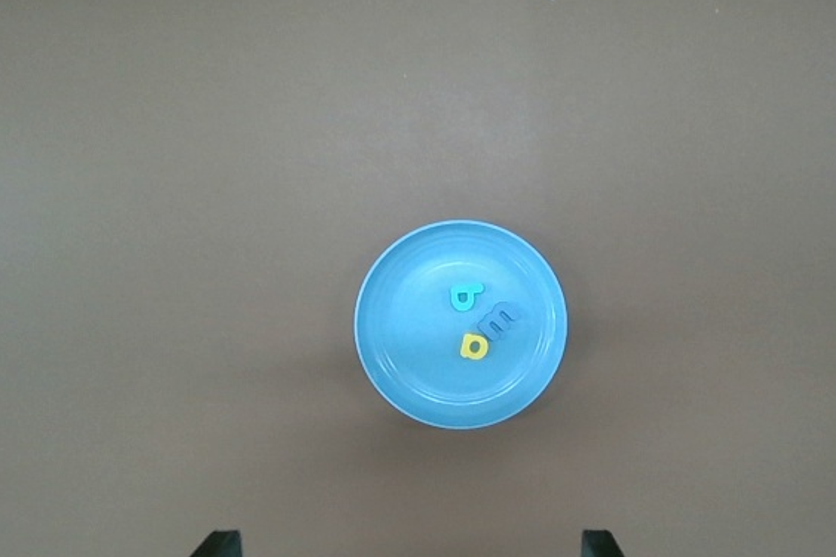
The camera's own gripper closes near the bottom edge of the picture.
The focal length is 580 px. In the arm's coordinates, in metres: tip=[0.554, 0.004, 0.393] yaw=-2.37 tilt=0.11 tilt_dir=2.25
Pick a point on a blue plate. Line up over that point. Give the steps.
Blue plate: at (461, 323)
Where the gripper would land: (443, 308)
Offset right in the picture: about 0.016 m
Offset up in the picture: about -0.013 m
Picture right, in the arm's axes = (cos(yaw), sin(yaw)) = (cos(-2.37), sin(-2.37)) = (-0.717, -0.697)
Picture up, in the arm's axes = (-sin(yaw), cos(yaw)) = (0.697, -0.717)
Move = offset right * picture right + offset up * picture up = 0.016 * (-0.717, -0.697) + (-0.013) * (0.697, -0.717) = (-0.021, -0.002) m
Target = tip + move = (0.554, 0.004) + (-0.021, -0.002) = (0.533, 0.002) m
Length of the move = sqrt((-0.021)^2 + (-0.002)^2) = 0.021 m
Lined up before moving (within 0.02 m)? 0.021 >= 0.02, so no
